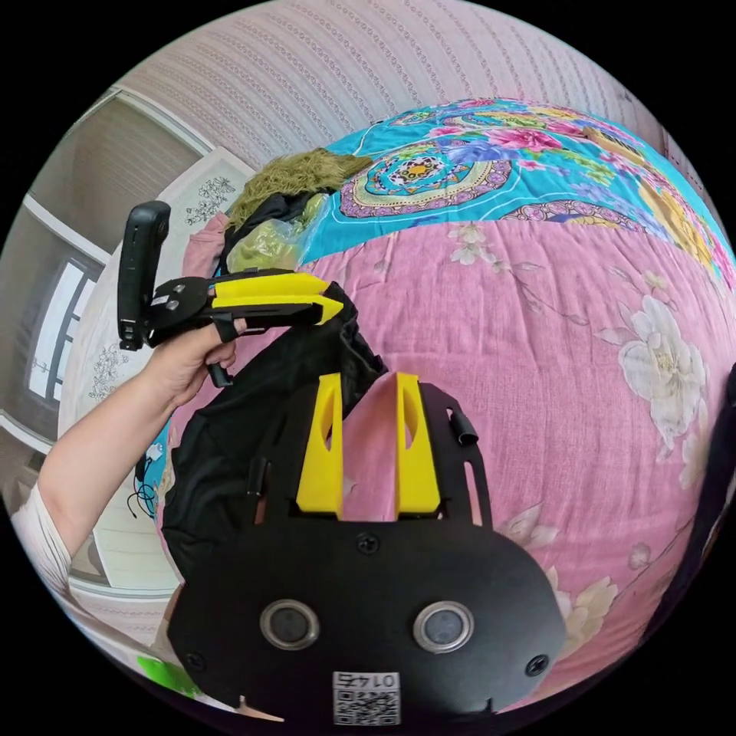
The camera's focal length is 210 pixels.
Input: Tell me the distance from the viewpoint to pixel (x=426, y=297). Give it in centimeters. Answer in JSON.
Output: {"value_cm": 21.4}
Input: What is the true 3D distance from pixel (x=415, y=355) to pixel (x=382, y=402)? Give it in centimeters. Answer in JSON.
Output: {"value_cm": 5.4}
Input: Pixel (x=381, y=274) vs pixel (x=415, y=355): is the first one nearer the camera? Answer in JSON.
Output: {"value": false}
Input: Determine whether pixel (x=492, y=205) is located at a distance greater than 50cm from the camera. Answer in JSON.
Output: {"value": false}
